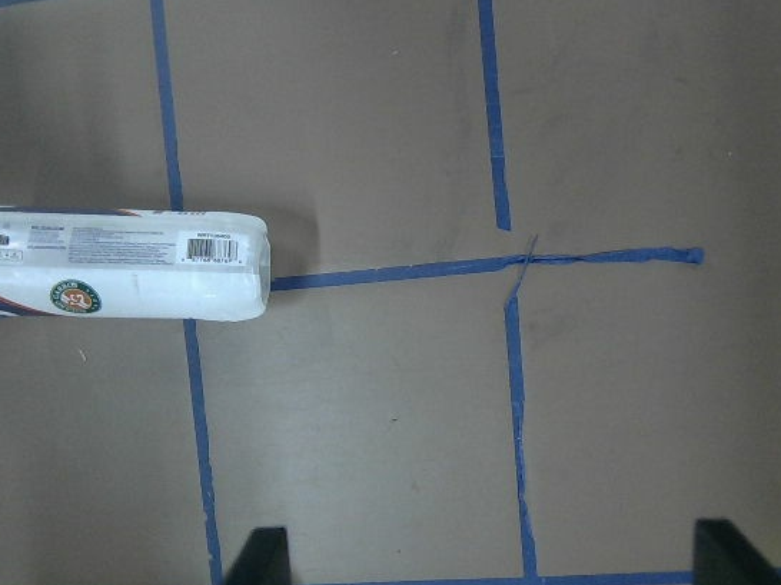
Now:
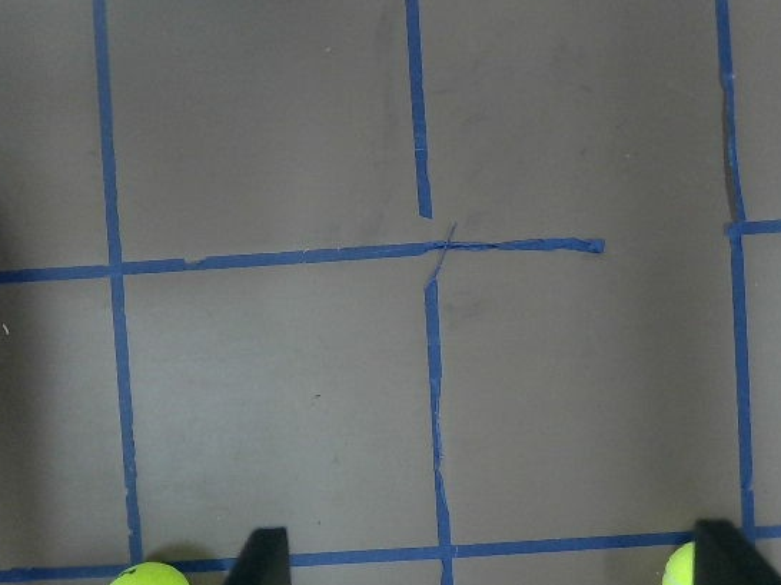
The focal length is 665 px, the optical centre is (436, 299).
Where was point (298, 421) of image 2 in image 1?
[374, 446]
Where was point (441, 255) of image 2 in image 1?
[521, 270]
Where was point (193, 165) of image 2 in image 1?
[259, 182]
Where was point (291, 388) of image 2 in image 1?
[366, 412]
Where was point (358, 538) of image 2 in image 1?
[439, 567]
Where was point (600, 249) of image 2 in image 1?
[698, 259]
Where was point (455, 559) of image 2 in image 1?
out of view
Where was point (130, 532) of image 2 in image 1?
[210, 556]
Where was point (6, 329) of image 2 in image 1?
[82, 354]
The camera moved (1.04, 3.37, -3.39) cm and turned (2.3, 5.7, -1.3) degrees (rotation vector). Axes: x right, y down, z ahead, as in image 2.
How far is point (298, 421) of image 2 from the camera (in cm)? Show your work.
In image 1: (374, 446)
Lens distortion: small
Corrected for the turn = (374, 446) rotated by (-2.3, -5.7, 1.3) degrees = (302, 474)
Disparity in y = 474 − 421 = 53 px
Pixels from centre = 474 − 299 = 175 px
Depth = (focal length × move down − pixels from centre × move ahead) ÷ disparity = (665 × 3.37 − 175 × (-3.39)) ÷ 53 = (2241.05 − (-593.25)) ÷ 53 = 2834.3 ÷ 53 = 53.5 cm
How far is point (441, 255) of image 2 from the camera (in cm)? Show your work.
In image 1: (521, 270)
Lens distortion: small
Corrected for the turn = (521, 270) rotated by (-2.3, -5.7, 1.3) degrees = (455, 298)
Disparity in y = 298 − 255 = 43 px
Pixels from centre = 298 − 299 = -1 px
Depth = (focal length × move down − pixels from centre × move ahead) ÷ disparity = (665 × 3.37 − (-1) × (-3.39)) ÷ 43 = (2241.05 − 3.39) ÷ 43 = 2237.66 ÷ 43 = 52.0 cm
